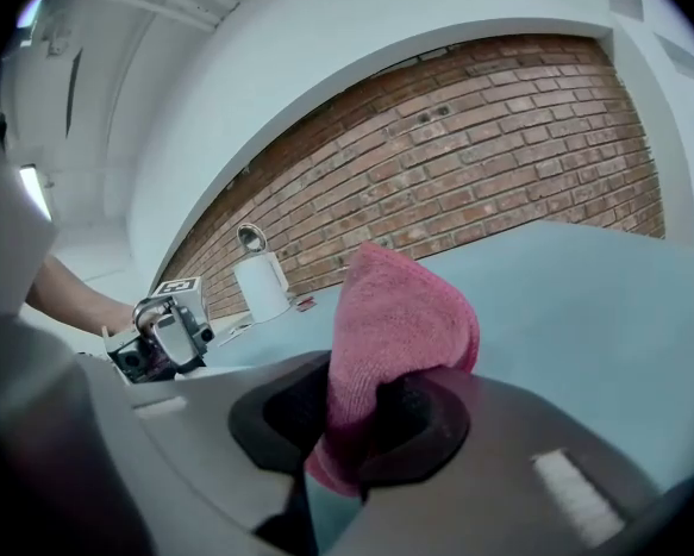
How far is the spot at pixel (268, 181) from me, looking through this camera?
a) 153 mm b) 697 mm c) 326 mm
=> b
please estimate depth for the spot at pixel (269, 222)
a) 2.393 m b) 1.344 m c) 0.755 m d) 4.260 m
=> c
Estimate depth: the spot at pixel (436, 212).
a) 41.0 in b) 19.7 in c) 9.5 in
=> b
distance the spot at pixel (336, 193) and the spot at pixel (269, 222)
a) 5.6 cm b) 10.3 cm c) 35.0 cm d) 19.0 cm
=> c
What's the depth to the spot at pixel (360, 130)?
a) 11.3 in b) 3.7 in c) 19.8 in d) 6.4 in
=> c
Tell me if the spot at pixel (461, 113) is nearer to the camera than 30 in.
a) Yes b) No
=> a
